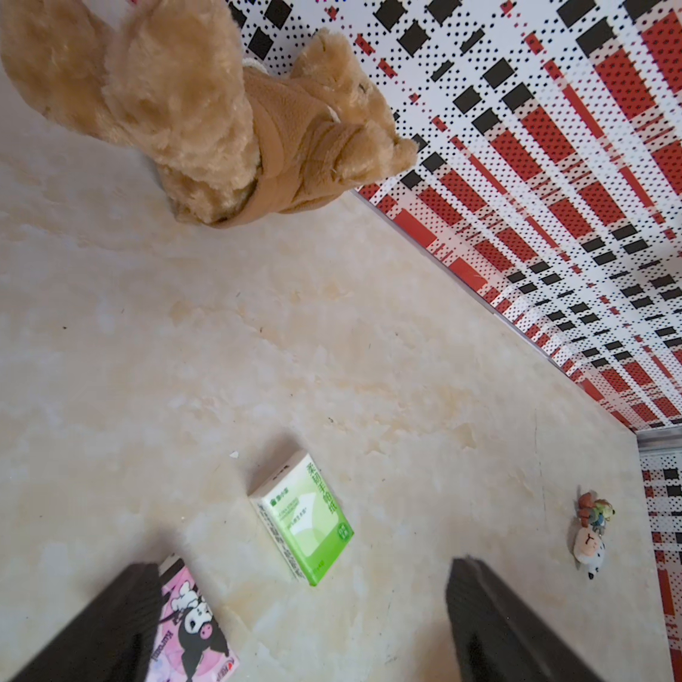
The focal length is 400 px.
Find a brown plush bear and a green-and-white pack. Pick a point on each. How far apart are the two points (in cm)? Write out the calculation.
Brown plush bear: pixel (255, 143), depth ≈ 26.3 cm
Green-and-white pack: pixel (299, 511), depth ≈ 29.3 cm
Offset in the image plane ≈ 23.8 cm
Depth offset = 29.3 - 26.3 = 3.0 cm
Straight-line distance = sqrt(offset in the image plane^2 + depth offset^2) = sqrt(23.8^2 + 3.0^2) = 24.0 cm
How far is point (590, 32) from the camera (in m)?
0.341
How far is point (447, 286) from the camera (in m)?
0.546
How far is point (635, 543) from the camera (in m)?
0.669
